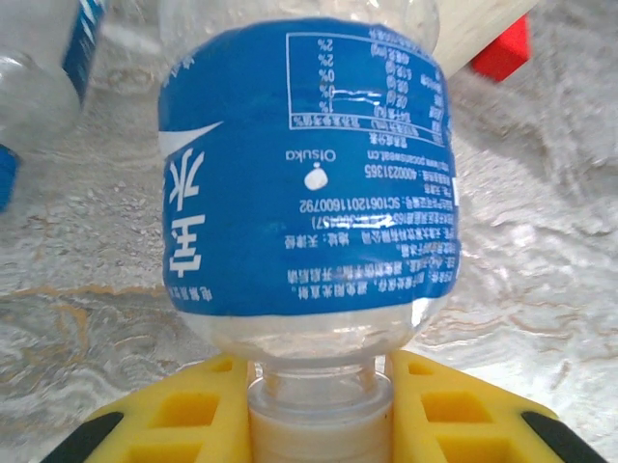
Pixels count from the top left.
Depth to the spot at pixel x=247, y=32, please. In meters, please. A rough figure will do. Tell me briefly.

Seen from the camera, the spot at pixel x=247, y=32 lies at a depth of 0.06 m.

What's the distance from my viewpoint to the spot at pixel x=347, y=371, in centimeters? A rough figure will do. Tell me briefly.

Relative to the camera, the spot at pixel x=347, y=371 sits at a depth of 7 cm.

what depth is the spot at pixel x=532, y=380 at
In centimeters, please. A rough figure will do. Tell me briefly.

From the viewpoint of this photo, the spot at pixel x=532, y=380 is 23 cm away.

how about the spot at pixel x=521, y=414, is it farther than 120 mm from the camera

nope

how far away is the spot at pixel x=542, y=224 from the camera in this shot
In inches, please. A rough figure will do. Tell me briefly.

Seen from the camera, the spot at pixel x=542, y=224 lies at a depth of 11 in.

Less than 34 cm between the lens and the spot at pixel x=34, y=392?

yep

